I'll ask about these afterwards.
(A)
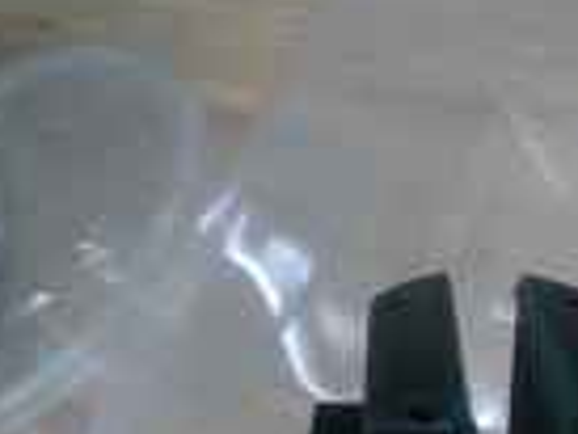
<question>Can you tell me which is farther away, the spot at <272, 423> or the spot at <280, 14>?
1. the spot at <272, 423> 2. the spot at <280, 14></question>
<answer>2</answer>
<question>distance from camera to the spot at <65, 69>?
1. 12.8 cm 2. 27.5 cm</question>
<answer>2</answer>
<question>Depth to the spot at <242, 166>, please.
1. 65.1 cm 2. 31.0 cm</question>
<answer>2</answer>
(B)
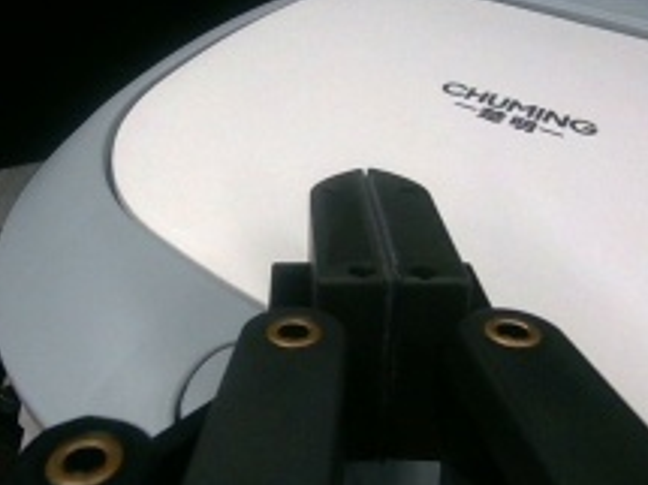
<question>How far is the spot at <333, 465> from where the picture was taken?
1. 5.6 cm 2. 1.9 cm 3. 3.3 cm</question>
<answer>1</answer>
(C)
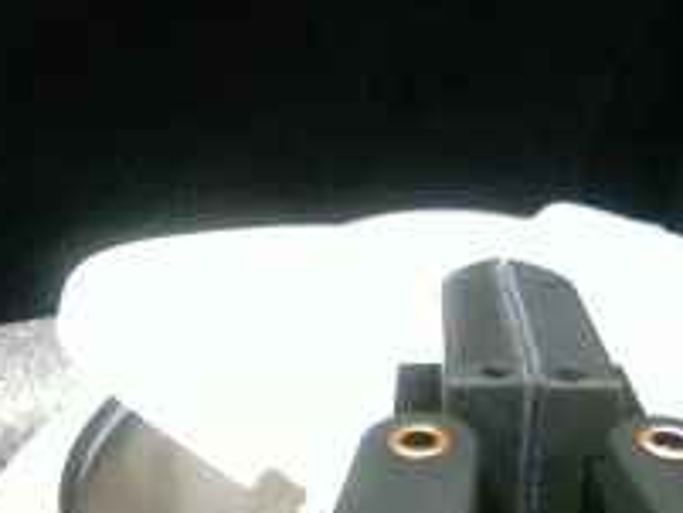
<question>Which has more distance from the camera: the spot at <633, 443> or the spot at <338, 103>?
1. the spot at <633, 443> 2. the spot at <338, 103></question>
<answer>2</answer>
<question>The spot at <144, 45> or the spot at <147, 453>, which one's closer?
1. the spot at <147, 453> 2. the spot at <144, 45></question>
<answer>1</answer>
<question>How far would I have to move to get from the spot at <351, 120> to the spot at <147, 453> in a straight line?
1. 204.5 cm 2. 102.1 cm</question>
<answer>2</answer>
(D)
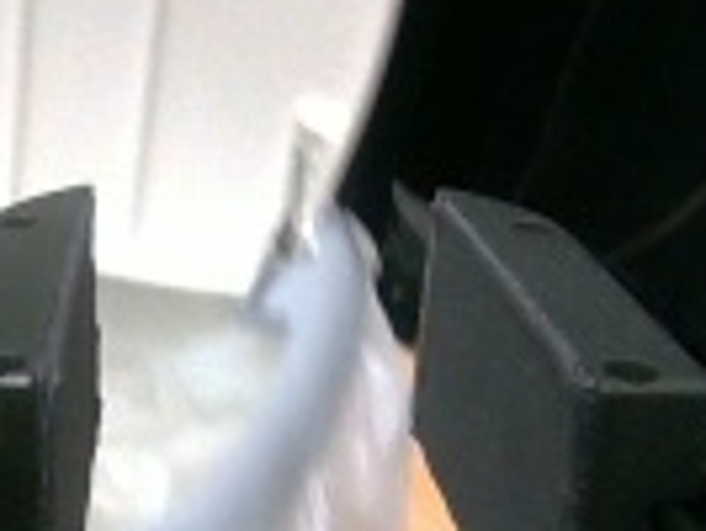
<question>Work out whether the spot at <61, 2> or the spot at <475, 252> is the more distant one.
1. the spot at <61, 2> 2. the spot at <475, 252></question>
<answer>1</answer>
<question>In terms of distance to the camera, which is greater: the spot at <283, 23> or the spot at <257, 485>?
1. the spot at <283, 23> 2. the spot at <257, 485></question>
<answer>1</answer>
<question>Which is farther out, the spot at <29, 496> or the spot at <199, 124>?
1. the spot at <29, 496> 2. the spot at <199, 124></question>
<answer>2</answer>
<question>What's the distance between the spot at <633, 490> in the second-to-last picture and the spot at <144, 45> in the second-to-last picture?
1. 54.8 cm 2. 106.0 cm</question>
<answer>2</answer>
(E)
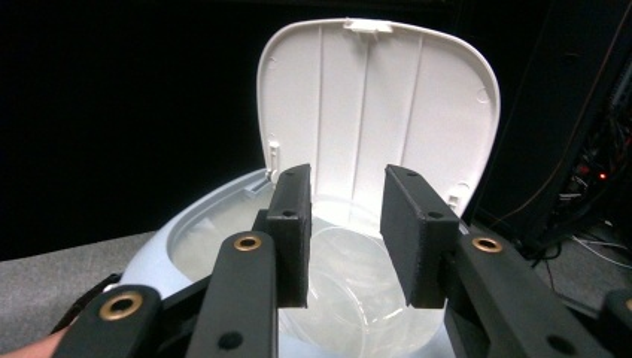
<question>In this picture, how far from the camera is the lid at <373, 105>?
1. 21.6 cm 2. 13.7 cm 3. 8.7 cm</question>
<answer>1</answer>
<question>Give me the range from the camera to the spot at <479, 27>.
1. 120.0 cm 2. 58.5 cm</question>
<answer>1</answer>
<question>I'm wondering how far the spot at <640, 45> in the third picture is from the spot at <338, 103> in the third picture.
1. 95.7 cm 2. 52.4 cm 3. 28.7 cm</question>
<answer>2</answer>
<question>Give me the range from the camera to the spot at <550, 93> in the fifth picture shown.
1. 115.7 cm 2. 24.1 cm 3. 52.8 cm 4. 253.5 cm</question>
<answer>1</answer>
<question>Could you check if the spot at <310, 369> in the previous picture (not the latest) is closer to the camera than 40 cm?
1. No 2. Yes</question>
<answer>2</answer>
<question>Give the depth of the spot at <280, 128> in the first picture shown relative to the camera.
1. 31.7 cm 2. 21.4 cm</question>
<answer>1</answer>
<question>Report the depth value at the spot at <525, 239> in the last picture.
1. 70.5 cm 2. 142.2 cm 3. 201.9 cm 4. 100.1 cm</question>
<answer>2</answer>
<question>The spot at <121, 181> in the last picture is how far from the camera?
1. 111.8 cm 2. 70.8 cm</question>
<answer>1</answer>
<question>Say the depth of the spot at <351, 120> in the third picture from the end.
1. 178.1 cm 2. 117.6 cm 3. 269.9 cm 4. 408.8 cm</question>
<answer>2</answer>
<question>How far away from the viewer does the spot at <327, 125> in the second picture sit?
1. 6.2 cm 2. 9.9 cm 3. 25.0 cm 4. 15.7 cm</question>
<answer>4</answer>
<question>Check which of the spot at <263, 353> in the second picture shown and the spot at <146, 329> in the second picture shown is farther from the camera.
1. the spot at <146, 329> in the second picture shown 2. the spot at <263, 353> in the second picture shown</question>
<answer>1</answer>
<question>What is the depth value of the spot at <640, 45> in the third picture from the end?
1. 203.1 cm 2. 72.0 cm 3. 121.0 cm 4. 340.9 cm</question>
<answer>3</answer>
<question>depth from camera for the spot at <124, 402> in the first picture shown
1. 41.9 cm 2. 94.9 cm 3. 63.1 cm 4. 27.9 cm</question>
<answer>4</answer>
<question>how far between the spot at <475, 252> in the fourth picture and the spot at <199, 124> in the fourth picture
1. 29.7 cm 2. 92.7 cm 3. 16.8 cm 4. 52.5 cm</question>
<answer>3</answer>
